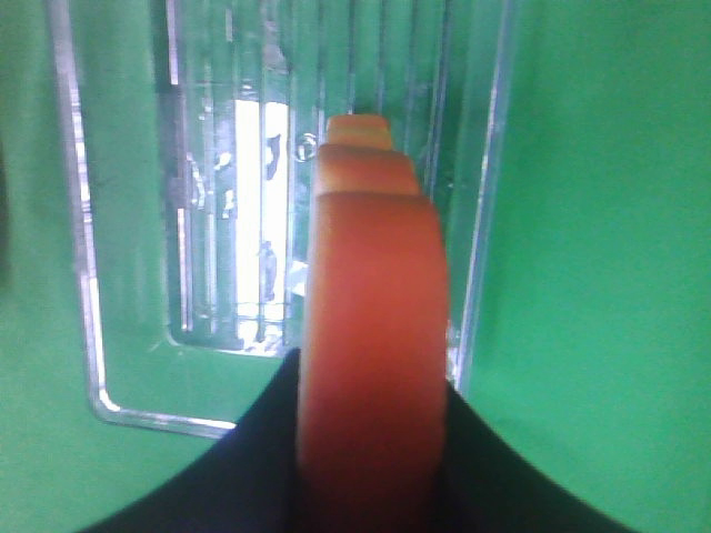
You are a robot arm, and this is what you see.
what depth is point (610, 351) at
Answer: about 23.2 cm
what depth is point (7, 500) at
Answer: about 29.8 cm
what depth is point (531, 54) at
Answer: about 20.2 cm
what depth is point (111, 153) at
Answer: about 22.9 cm
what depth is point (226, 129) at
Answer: about 22.0 cm
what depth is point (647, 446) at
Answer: about 24.2 cm
